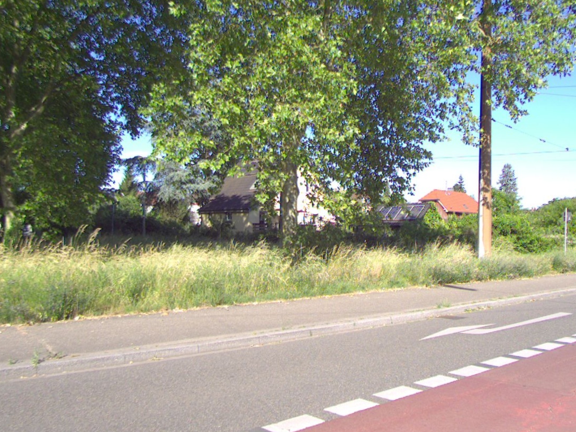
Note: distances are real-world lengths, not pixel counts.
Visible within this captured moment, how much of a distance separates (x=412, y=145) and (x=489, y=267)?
4.29m

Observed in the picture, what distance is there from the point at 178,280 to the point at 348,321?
132 inches

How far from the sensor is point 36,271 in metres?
8.42

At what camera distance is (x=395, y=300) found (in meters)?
11.3

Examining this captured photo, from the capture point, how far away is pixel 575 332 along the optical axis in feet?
27.5

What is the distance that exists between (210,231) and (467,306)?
32568mm

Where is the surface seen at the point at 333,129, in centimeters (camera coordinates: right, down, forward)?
(100, -182, 1166)

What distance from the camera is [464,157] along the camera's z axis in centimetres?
2899

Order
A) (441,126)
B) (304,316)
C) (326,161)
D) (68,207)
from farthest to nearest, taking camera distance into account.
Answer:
(68,207), (441,126), (326,161), (304,316)

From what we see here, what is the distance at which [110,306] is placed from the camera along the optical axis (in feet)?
29.0

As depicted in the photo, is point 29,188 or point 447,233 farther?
point 447,233

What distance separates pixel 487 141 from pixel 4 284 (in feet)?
54.8

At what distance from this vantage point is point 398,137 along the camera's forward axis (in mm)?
17372

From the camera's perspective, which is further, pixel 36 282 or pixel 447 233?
pixel 447 233

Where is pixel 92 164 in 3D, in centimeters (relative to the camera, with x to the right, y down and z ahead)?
(-879, -220, 2374)

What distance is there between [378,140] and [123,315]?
1194cm

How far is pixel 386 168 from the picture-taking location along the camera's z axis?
18.8 m

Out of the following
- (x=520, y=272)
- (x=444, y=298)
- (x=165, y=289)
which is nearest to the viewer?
(x=165, y=289)

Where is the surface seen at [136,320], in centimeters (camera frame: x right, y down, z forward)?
(-238, 158, 820)

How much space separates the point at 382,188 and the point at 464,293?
301 inches

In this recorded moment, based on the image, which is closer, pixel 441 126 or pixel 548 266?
pixel 441 126

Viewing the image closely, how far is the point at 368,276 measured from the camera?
43.1 feet

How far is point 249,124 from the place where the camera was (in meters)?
11.7
